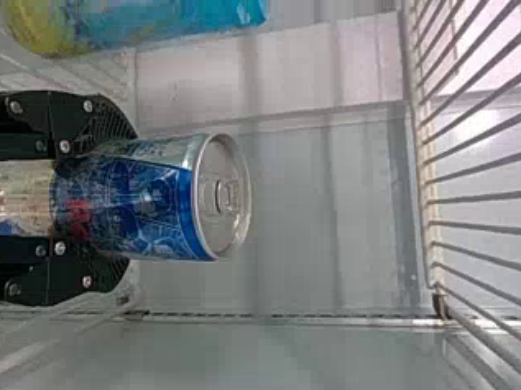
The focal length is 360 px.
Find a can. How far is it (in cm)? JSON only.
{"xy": [150, 199], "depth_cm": 13.2}
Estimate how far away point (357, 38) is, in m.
0.330
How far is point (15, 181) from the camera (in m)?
0.144
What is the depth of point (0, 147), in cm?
11.5
